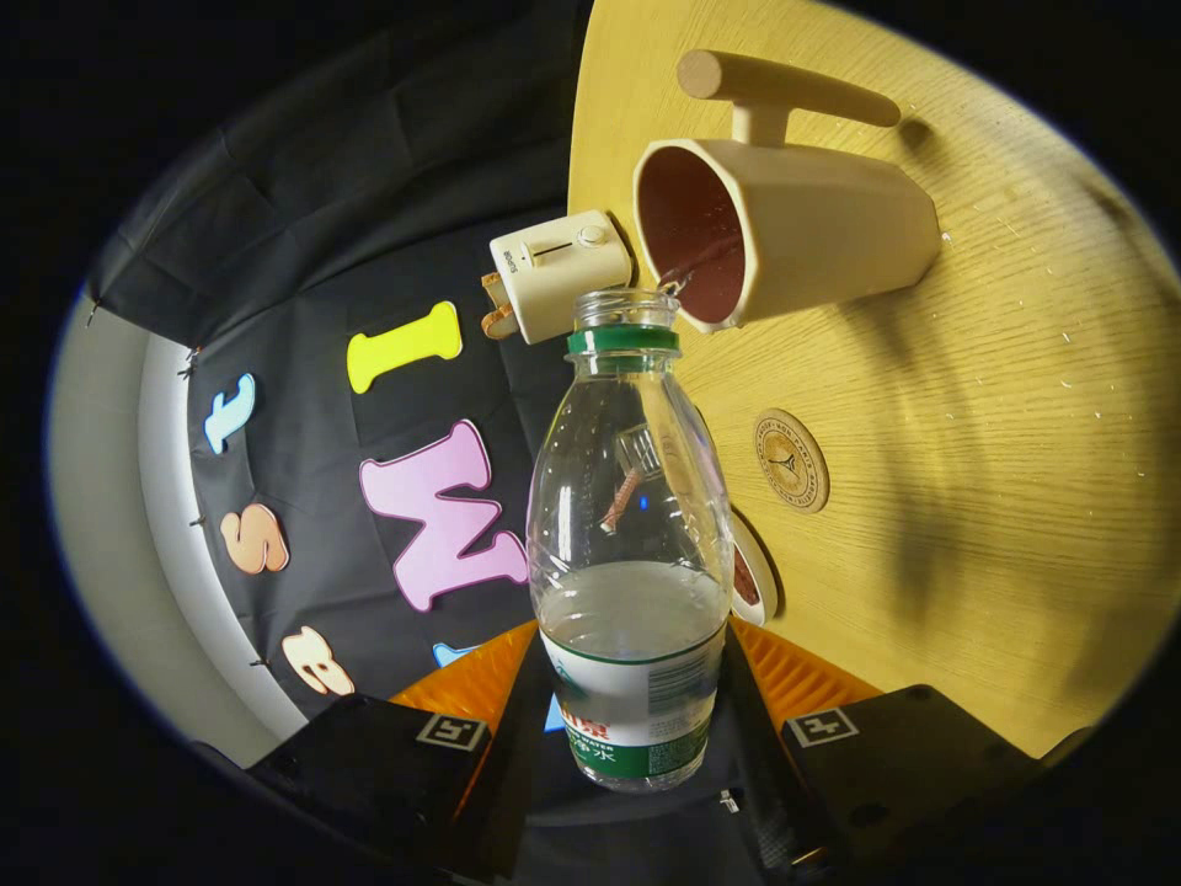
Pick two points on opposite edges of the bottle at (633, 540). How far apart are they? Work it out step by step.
Real size ≈ 5.7 cm
Opposite edges: (527, 550), (731, 531)
Apparent size = √((731 - 527)² + (550 - 531)²) = 205 px
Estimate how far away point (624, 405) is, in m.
0.10
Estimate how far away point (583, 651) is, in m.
0.10
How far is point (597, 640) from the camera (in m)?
0.10
